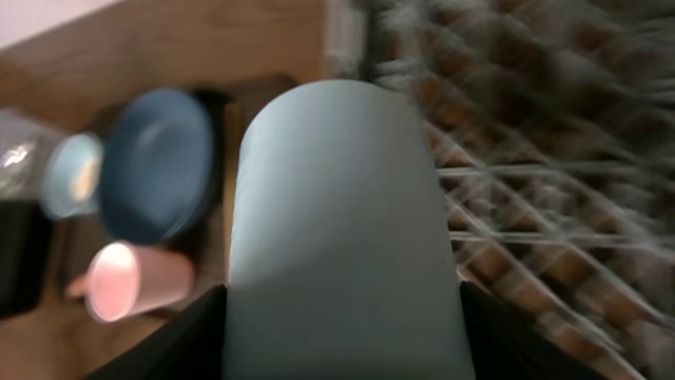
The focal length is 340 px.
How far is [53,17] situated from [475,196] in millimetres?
861

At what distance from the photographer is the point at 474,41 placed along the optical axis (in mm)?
318

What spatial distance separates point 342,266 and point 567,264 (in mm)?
255

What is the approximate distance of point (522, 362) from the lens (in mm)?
60

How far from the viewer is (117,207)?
460 millimetres

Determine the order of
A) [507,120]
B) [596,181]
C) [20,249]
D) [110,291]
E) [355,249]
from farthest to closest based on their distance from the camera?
[20,249] → [110,291] → [507,120] → [596,181] → [355,249]

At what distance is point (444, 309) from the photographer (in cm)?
8.4

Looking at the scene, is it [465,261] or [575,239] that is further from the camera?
[465,261]

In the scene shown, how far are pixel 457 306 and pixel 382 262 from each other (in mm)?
24

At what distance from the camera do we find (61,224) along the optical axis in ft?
1.834

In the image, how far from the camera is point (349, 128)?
0.320 feet

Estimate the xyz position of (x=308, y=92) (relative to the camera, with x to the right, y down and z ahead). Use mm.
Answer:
(-8, -30, 107)

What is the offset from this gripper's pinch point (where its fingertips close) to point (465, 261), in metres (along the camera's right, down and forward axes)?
(0.113, 0.028, 0.199)

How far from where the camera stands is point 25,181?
51.0 centimetres

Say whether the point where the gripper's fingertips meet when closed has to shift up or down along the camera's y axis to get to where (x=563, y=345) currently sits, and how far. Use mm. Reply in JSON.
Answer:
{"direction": "down", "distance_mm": 84}

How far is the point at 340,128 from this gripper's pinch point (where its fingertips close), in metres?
0.052

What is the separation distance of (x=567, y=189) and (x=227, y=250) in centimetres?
34.6

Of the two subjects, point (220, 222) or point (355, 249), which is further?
point (220, 222)

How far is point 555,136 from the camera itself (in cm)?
27.5

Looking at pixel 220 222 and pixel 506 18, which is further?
pixel 220 222

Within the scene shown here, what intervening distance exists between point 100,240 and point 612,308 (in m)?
0.609

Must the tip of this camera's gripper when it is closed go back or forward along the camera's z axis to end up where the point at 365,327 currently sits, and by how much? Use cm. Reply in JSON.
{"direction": "back", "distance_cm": 1.8}

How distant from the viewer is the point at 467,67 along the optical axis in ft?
1.044

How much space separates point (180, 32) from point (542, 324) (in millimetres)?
587

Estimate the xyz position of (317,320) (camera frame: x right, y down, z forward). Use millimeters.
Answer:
(-4, 29, 76)

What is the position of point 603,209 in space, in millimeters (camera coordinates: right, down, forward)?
(200, 16, 252)

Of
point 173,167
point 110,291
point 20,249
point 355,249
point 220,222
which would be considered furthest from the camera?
point 20,249
